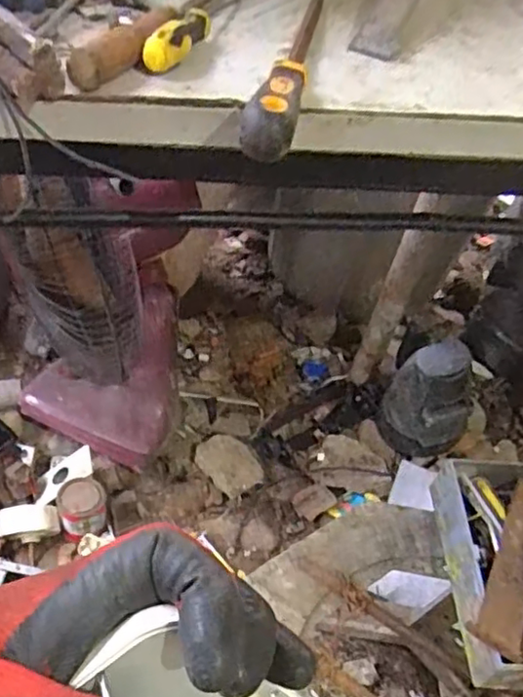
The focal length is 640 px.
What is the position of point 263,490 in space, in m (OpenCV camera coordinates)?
(0.001, 0.252, 1.076)

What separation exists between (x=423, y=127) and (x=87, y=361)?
0.721 metres

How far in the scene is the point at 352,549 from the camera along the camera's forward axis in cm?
61.9

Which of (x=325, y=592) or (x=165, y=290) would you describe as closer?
(x=325, y=592)

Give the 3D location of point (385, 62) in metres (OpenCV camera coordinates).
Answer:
(0.085, -0.198, 0.529)

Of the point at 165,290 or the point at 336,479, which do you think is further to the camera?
the point at 336,479

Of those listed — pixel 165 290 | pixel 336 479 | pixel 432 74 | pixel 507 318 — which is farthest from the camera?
pixel 507 318

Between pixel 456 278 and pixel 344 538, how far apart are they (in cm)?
108.3

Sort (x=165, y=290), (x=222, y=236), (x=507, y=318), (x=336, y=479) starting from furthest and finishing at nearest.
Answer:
(x=222, y=236) > (x=507, y=318) > (x=336, y=479) > (x=165, y=290)

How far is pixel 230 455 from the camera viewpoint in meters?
1.087

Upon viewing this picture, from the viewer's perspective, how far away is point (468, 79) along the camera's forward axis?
1.744 feet

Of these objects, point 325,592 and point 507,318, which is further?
point 507,318

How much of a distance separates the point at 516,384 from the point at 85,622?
49.81 inches

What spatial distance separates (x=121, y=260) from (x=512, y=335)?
32.83 inches

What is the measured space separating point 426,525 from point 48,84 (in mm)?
510

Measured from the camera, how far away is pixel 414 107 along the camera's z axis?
48.4 cm

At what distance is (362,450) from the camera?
1162mm

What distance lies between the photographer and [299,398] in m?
1.271

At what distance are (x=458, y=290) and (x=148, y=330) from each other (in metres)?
0.822

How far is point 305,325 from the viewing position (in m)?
1.376

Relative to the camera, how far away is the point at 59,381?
1.040m

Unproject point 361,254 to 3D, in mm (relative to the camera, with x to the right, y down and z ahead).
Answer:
(192, -168, 1390)

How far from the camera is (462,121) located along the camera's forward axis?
0.483m
